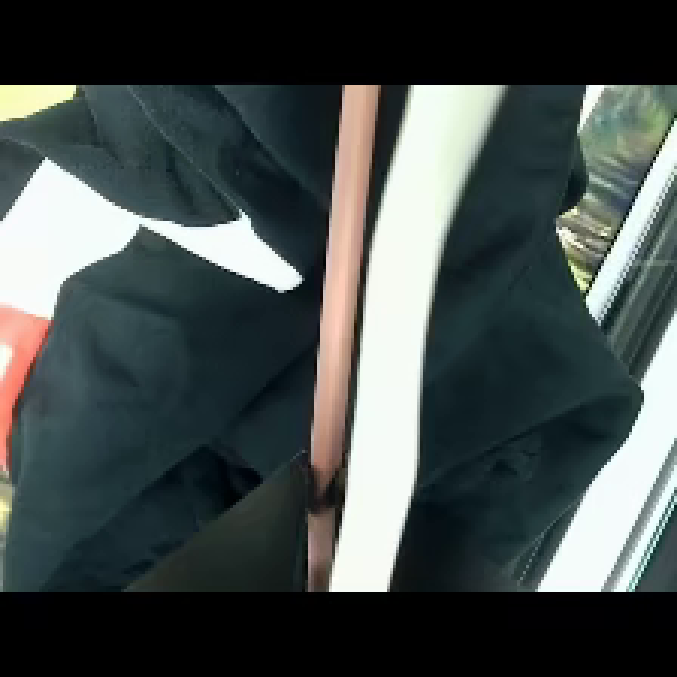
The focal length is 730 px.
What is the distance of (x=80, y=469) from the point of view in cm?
28.0

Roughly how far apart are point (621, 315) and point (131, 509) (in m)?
0.253

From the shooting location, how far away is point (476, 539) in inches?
12.75

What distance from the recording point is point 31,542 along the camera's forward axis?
0.293 m

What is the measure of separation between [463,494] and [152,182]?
18.5cm

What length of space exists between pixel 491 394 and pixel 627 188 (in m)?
0.152

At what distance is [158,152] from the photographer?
279 mm

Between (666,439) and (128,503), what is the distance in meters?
0.261

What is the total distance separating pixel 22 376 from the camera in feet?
0.981

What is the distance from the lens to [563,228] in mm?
363

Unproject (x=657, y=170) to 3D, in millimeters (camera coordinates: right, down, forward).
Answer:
(175, -93, 372)

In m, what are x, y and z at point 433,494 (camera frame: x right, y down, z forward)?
(0.052, 0.063, 0.319)

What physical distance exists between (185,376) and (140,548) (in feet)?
0.262

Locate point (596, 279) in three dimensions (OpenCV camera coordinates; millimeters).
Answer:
(141, -36, 364)

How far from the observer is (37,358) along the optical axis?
0.982 feet

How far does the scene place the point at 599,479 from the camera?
0.360 m

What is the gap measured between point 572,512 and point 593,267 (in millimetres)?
123

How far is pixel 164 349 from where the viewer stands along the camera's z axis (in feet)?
0.932
